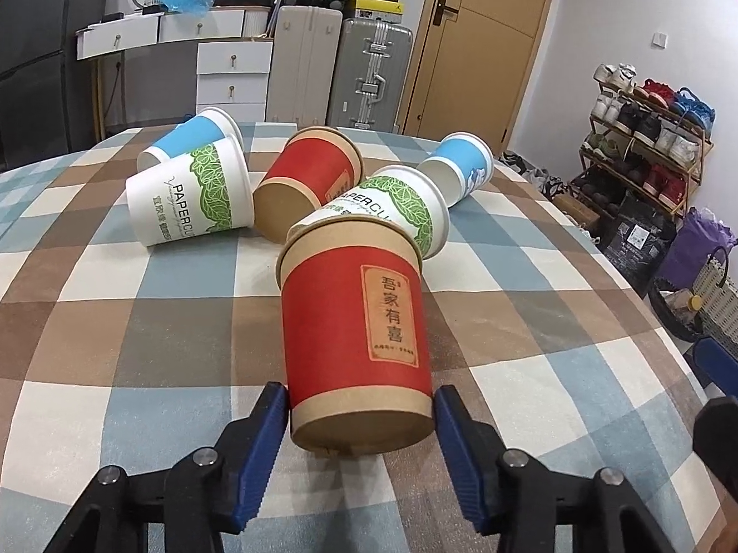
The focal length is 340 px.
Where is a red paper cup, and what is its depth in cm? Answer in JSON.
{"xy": [355, 332], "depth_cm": 11.3}
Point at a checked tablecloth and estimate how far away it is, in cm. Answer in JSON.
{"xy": [91, 343], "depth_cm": 15.9}
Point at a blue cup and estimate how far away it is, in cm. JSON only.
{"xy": [461, 168], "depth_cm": 34.0}
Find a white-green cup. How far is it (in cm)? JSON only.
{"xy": [186, 198], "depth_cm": 20.4}
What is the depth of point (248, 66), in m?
1.44
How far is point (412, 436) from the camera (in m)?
0.12
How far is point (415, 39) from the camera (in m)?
2.09
